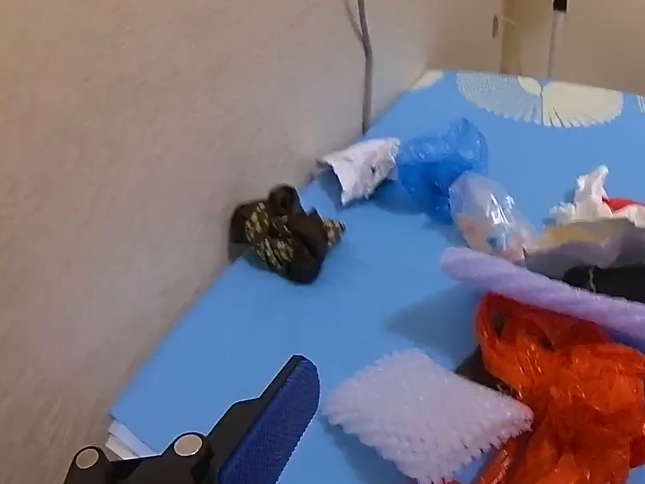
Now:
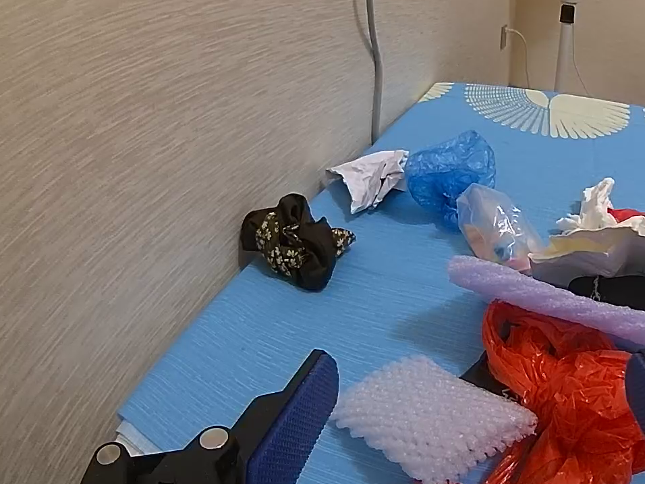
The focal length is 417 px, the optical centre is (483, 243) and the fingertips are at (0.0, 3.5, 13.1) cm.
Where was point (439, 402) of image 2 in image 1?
[433, 397]
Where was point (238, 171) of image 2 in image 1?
[227, 162]
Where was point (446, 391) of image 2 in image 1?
[439, 386]
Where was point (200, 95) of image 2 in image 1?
[189, 87]
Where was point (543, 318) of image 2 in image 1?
[538, 311]
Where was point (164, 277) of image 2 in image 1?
[154, 271]
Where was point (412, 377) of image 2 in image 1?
[405, 371]
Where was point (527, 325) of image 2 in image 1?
[521, 317]
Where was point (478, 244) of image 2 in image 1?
[471, 234]
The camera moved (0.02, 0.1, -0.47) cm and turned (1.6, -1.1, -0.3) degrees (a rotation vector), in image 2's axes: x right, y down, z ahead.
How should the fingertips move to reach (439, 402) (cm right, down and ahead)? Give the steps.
Same point in image 1: (433, 397)
Lens distortion: small
Without the rotation = (433, 397) rotated by (-1.6, 1.1, 0.3) degrees = (440, 410)
Shift in y = 410 − 402 = 8 px, too small to triangulate
Estimated depth ≈ 18.2 cm
Right of the camera ≈ -2.0 cm
Down from the camera ≈ 7.3 cm
Offset = (right, down, depth) − fingertips = (-2.0, 7.3, 18.2) − (0.0, 3.5, 13.1) = (-2.0, 3.8, 5.1) cm
Between the fingers? no
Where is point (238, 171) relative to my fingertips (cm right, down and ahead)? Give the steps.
Same point in image 1: (227, 162)
Lens distortion: too large to triangulate
Estimated depth ≈ 26.4 cm
Right of the camera ≈ -17.9 cm
Down from the camera ≈ -5.3 cm
Offset = (right, down, depth) − fingertips = (-17.9, -5.3, 26.4) − (0.0, 3.5, 13.1) = (-17.9, -8.8, 13.3) cm
Between the fingers? no
